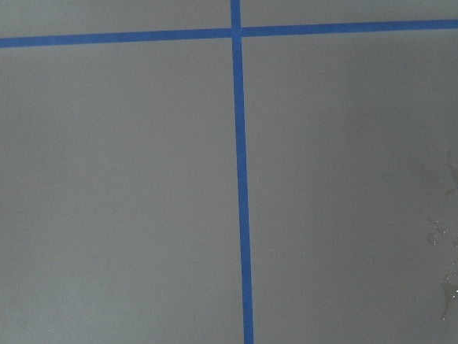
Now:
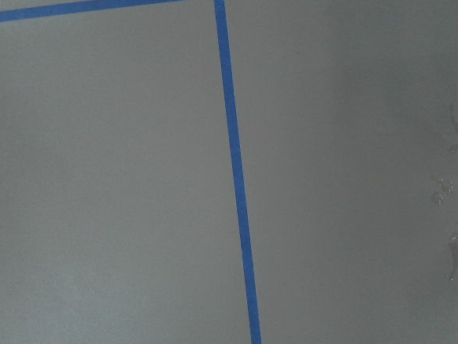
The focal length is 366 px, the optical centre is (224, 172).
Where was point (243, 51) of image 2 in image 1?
[256, 88]
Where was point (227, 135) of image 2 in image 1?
[235, 165]
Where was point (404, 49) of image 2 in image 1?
[406, 97]
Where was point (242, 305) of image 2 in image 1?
[239, 330]
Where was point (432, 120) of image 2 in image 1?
[430, 164]
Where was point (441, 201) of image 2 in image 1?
[435, 242]
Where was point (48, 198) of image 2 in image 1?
[61, 213]
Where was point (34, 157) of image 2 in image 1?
[51, 172]
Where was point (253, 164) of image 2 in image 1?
[258, 193]
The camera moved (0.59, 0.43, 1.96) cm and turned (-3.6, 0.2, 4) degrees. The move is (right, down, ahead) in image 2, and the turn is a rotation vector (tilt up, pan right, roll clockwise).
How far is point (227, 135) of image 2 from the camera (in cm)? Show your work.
Match in image 1: (235, 165)
Lens distortion: small
With the camera's turn undone = (235, 165) rotated by (3.6, -0.2, -4) degrees = (232, 141)
Disparity in y = 141 - 135 = 6 px, too small to triangulate
Depth: about 35.6 cm
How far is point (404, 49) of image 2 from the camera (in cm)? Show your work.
Match in image 1: (406, 97)
Lens distortion: small
With the camera's turn undone = (406, 97) rotated by (3.6, -0.2, -4) degrees = (401, 60)
Disparity in y = 60 - 49 = 11 px
Pixels from centre = 60 - 172 = -112 px
Depth = (focal length * move down - pixels from centre * move ahead) / disparity = (366 * 0.43 - (-112) * 1.96) / 11 = (157.38 - (-219.52)) / 11 = 376.9 / 11 = 34.3 cm
